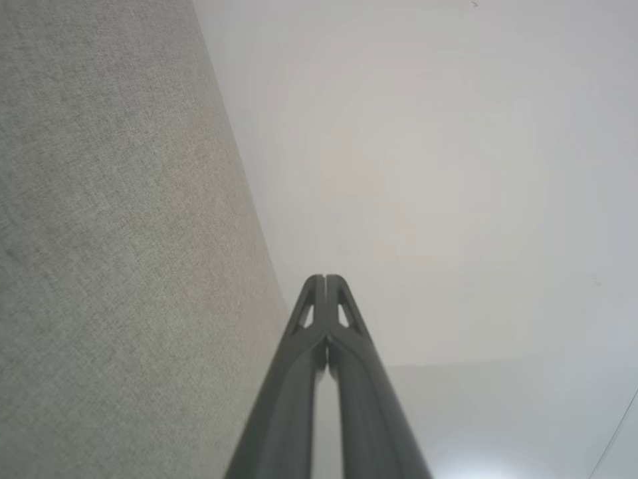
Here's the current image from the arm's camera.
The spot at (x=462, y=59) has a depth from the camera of 46 cm.
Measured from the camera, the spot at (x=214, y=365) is 27 cm away.
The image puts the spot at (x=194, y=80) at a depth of 30 cm.
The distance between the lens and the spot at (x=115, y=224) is 19 cm.
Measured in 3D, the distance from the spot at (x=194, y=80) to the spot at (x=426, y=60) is 36 cm.
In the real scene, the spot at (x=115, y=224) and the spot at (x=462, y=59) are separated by 51 cm, point to point.
